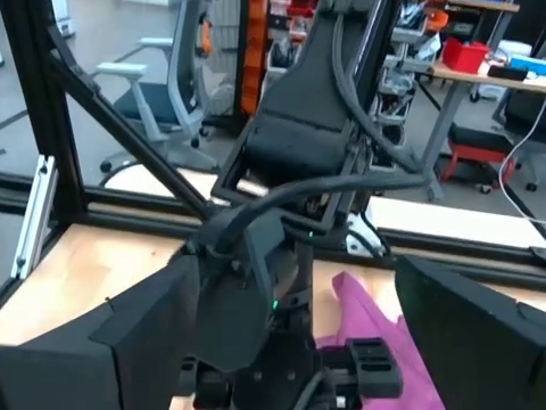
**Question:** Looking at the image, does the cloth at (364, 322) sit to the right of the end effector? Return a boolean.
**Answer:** true

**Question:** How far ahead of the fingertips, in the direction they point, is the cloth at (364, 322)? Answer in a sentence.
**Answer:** The forward distance from the fingertips along the tool axis to the cloth at (364, 322) is 233 mm.

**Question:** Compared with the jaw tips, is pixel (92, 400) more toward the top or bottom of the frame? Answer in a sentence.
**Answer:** Pixel (92, 400) is nearer the bottom of the frame than the jaw tips.

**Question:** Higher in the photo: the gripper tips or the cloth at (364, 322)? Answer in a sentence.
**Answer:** In the photo, the gripper tips appear higher than the cloth at (364, 322).

